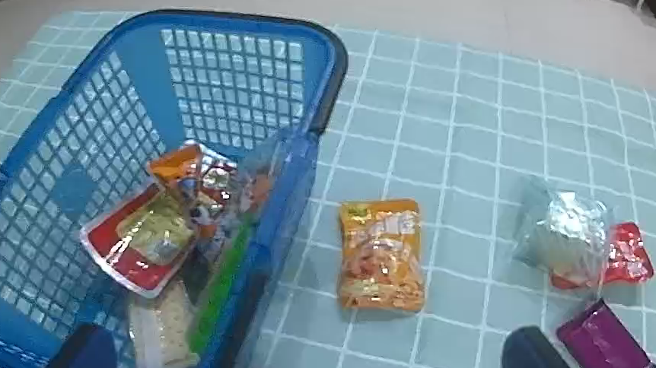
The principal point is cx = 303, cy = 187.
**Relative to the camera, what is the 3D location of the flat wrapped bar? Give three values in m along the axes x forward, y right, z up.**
(0.272, 0.214, -0.109)

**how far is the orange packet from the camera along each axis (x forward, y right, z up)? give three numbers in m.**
(0.325, 0.050, -0.043)

